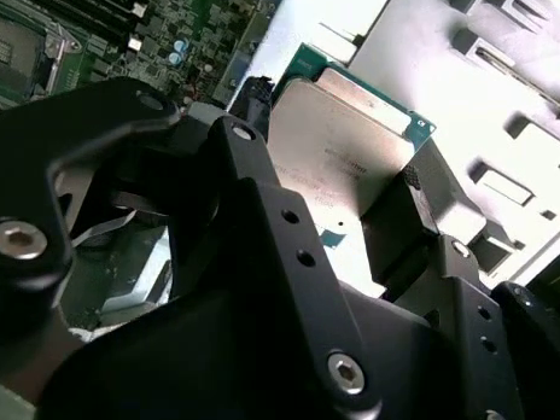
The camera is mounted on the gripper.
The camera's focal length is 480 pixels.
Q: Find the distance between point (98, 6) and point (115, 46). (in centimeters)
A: 2.6 cm or so.
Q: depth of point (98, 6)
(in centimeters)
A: 32.4 cm.
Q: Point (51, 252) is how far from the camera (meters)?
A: 0.065 m.
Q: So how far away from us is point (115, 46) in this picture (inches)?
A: It's roughly 13.3 in from the lens.
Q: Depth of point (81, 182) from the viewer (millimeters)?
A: 90 mm.
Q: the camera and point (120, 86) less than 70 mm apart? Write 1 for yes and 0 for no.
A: 0
